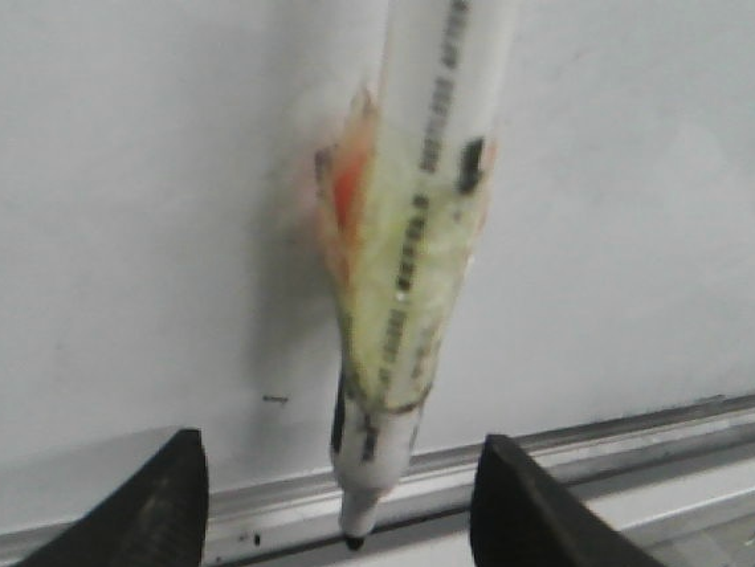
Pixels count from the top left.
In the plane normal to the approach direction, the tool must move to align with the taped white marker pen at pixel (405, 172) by 0.009 m to the right and 0.055 m up.
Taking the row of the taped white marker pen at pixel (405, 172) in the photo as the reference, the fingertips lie below it.
